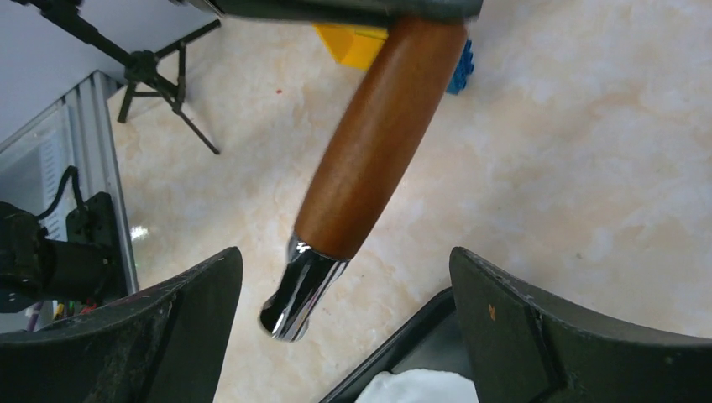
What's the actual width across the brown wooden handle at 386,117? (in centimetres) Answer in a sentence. The physical width of the brown wooden handle at 386,117 comes out to 2.3 centimetres.
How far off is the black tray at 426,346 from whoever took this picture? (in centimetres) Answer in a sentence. Looking through the camera, the black tray at 426,346 is about 28.0 centimetres away.
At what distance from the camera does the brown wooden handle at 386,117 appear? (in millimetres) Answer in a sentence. The z-distance from the camera to the brown wooden handle at 386,117 is 101 millimetres.
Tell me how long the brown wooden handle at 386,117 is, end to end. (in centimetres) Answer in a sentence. Measured end to end, the brown wooden handle at 386,117 is approximately 7.1 centimetres.
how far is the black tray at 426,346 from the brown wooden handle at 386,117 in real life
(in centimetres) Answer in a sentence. Measured point to point, the brown wooden handle at 386,117 and the black tray at 426,346 are 22.8 centimetres apart.
